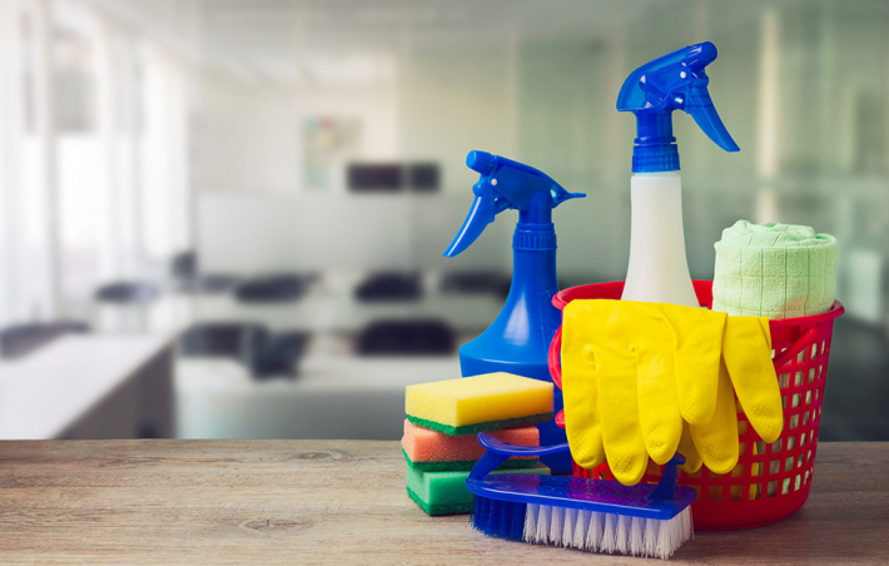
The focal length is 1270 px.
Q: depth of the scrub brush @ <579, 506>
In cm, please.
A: roughly 81.1 cm
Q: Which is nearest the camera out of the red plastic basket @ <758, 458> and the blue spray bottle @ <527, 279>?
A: the red plastic basket
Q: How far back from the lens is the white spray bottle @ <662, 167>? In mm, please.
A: roughly 885 mm
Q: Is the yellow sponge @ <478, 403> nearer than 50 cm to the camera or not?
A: no
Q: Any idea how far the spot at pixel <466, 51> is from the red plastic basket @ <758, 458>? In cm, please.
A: roughly 51.9 cm
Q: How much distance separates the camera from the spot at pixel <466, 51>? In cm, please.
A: roughly 119.4 cm
